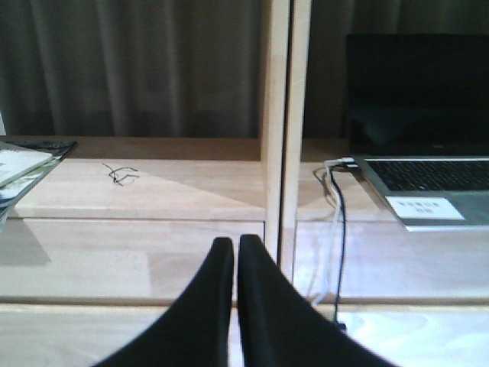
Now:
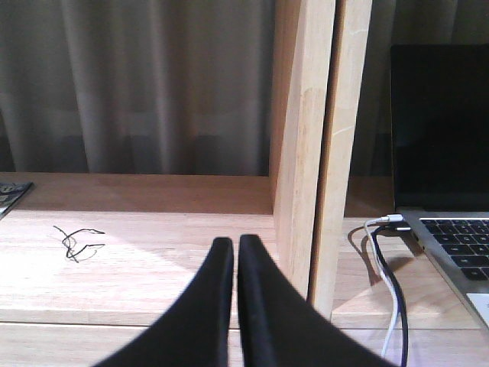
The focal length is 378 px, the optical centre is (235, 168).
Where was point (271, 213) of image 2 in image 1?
[259, 160]
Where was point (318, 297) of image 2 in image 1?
[286, 200]
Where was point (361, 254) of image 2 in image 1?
[321, 181]
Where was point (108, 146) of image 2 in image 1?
[130, 118]
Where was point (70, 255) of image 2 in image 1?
[116, 182]
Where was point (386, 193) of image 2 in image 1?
[346, 149]
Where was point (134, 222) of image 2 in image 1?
[158, 165]
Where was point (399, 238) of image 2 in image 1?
[349, 173]
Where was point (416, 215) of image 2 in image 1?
[363, 157]
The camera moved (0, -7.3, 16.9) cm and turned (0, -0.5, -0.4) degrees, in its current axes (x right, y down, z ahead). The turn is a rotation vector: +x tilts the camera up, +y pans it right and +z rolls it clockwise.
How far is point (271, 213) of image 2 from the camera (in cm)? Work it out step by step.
Same point in image 1: (259, 160)
Lens distortion: small
Without the rotation = (259, 160) rotated by (0, 0.5, 0.4) degrees = (262, 160)
Disparity in y = 160 - 213 = -53 px
Pixels from centre = 160 - 168 = -8 px
Depth = (focal length × move down - pixels from centre × move ahead) / disparity = (378 × (-7.3) - (-8) × 16.9) / (-53) = (-2759.4 - (-135.2)) / (-53) = -2624.2 / (-53) = 49.5 cm
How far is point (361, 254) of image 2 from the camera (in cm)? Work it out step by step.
Same point in image 1: (321, 181)
Lens distortion: small
Without the rotation = (321, 181) rotated by (0, 0.5, 0.4) degrees = (324, 182)
Disparity in y = 182 - 254 = -72 px
Pixels from centre = 182 - 168 = 14 px
Depth = (focal length × move down - pixels from centre × move ahead) / disparity = (378 × (-7.3) - 14 × 16.9) / (-72) = (-2759.4 - 236.6) / (-72) = -2996 / (-72) = 41.6 cm
